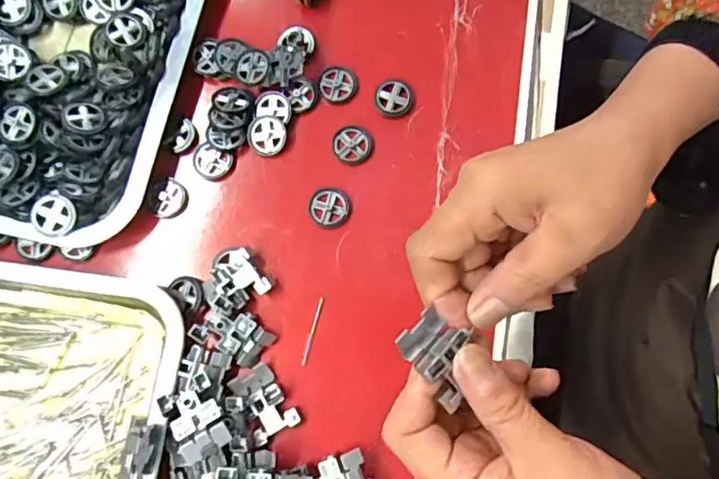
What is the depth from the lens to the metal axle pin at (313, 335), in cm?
36.9
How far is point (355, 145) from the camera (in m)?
0.39
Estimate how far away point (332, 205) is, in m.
0.39
